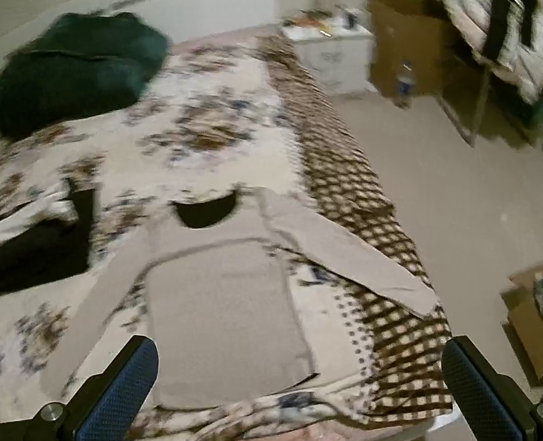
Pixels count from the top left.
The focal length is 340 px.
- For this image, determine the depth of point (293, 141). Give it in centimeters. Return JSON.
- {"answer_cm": 106.4}
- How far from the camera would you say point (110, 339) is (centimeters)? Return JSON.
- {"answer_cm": 71.3}
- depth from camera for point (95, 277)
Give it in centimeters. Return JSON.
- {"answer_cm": 82.8}
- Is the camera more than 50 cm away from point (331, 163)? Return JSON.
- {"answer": true}
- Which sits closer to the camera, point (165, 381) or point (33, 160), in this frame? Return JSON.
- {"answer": "point (165, 381)"}
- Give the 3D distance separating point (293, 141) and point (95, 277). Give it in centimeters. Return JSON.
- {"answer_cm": 72.0}
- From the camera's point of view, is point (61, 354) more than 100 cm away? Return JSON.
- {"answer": false}
